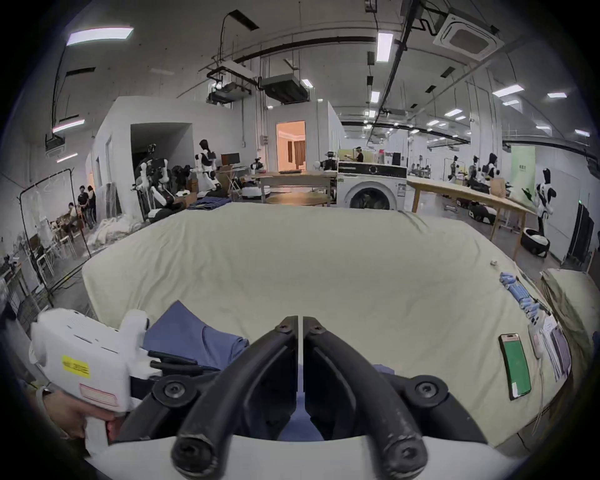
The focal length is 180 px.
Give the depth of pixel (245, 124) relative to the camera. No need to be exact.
It's about 5.2 metres away.
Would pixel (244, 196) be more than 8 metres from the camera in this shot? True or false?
False
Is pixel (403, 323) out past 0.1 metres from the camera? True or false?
True
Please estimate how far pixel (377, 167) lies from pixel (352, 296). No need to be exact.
roughly 1.2 metres
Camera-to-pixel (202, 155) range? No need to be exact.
Estimated at 3.2 metres.
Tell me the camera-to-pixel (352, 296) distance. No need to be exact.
0.4 metres from the camera.
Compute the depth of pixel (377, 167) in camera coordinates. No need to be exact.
1.3 metres or so.
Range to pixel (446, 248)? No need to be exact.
Estimated at 0.5 metres.
